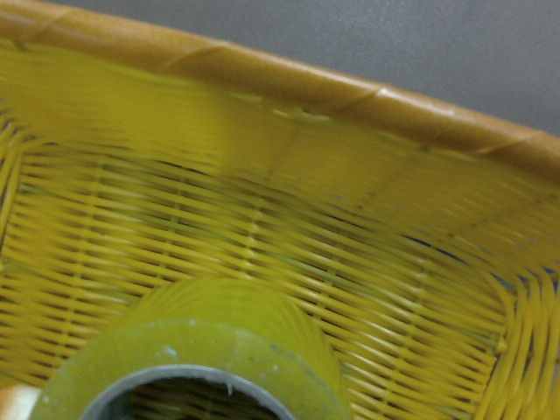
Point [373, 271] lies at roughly 0.169 m from the camera.
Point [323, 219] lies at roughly 0.167 m from the camera.
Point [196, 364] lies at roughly 0.119 m from the camera.
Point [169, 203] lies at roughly 0.170 m from the camera.
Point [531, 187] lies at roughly 0.117 m from the camera.
